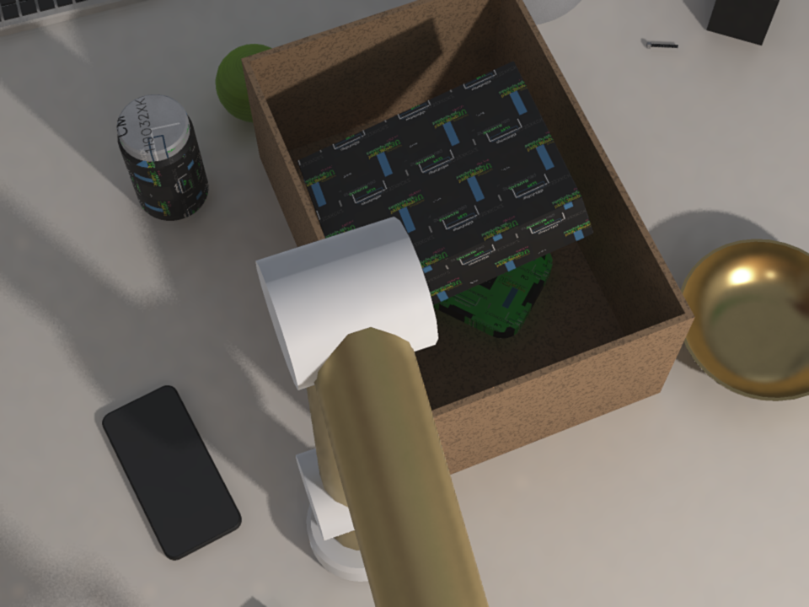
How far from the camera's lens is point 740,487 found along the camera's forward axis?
1.230 m

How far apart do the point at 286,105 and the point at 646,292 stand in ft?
1.274

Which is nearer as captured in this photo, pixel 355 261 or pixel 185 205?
pixel 355 261

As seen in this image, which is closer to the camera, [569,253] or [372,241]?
[372,241]

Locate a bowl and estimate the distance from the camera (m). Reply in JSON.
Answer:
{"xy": [752, 318], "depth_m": 1.296}

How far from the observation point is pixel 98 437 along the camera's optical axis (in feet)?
4.106

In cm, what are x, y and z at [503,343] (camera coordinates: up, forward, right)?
(-3.8, 128.7, 9.3)

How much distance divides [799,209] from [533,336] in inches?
11.92

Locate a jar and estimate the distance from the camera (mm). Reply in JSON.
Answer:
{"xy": [163, 157], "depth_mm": 1240}

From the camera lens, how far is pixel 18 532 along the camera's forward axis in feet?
3.984

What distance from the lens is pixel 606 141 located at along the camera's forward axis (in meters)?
1.384

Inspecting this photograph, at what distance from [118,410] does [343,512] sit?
0.302m

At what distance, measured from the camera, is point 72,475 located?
48.67 inches

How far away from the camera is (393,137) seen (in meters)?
1.184

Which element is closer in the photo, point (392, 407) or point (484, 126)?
point (392, 407)

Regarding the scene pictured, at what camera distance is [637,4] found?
1.456m

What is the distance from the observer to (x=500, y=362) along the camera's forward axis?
1279 mm

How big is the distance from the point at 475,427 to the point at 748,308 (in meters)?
0.327

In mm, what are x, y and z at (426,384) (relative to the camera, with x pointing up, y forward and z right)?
(-76, 1270, 21)
